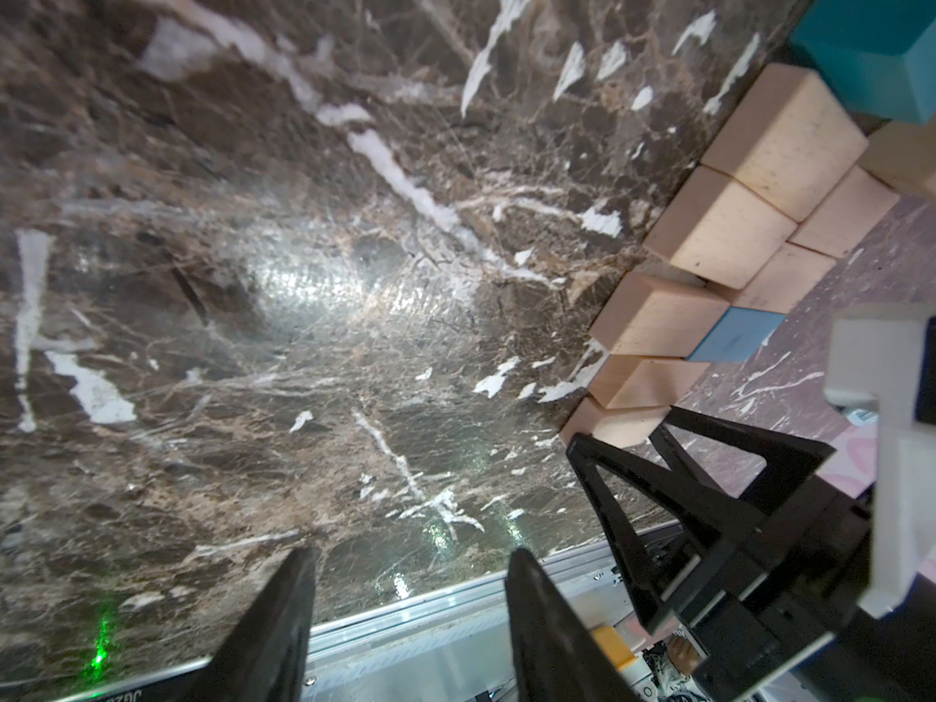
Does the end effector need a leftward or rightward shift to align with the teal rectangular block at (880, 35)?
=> Right
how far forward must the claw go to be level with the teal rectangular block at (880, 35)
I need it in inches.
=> 2.5 in
